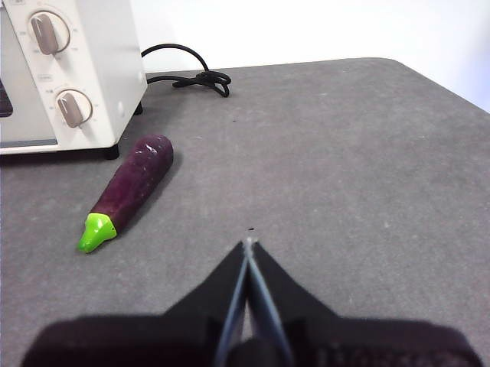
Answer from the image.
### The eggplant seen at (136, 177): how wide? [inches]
1.4 in.

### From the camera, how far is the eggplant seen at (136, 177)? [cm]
33.5 cm.

